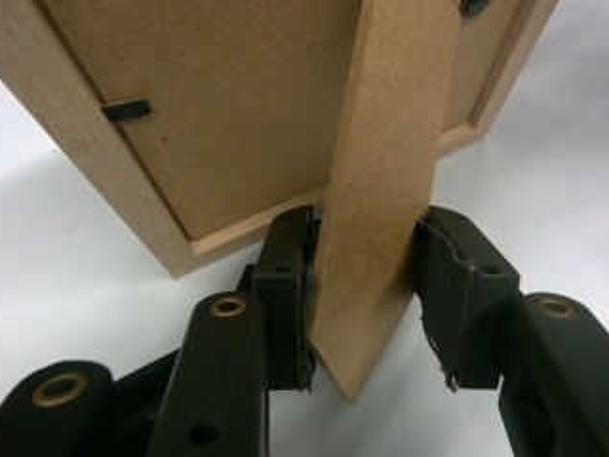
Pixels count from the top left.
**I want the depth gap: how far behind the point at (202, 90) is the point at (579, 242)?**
I'd say 5 centimetres.

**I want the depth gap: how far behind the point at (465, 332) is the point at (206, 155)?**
I'd say 2 centimetres.

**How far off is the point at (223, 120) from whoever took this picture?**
9 centimetres.

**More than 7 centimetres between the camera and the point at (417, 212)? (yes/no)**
Yes

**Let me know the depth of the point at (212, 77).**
It's roughly 8 centimetres from the lens.

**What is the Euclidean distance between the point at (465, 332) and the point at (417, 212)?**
It's about 3 centimetres.

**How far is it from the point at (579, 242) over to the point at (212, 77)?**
Roughly 12 centimetres in a straight line.

